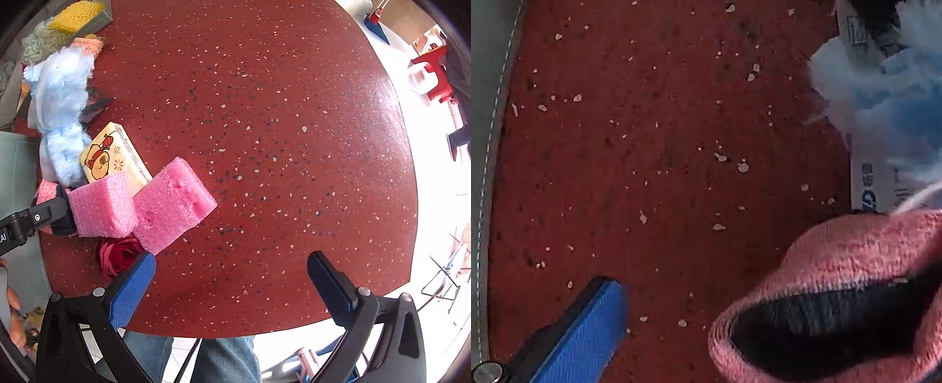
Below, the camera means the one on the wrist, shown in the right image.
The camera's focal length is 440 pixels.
What's nearer the camera in this picture, the red speckled bench at pixel x=660, y=92 or the pink-cuffed sock at pixel x=847, y=308? Return JSON. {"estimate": "pink-cuffed sock"}
How much distance separates the camera from the point at x=678, y=177 in centimeters? No need to be exact. Return JSON. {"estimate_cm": 14}
What is the direct line distance between the pink-cuffed sock at pixel x=847, y=308 and the red speckled bench at pixel x=660, y=92 in centimeters? No need to be exact. Return JSON. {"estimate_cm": 9}
depth check: the point at x=598, y=16 vs the point at x=496, y=319, which is farther
Return JSON. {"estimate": "point at x=496, y=319"}
Tell me how far into the scene the point at x=670, y=144 sits, measured from the camera. Use centimeters. No need to be exact. Return JSON. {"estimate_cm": 14}
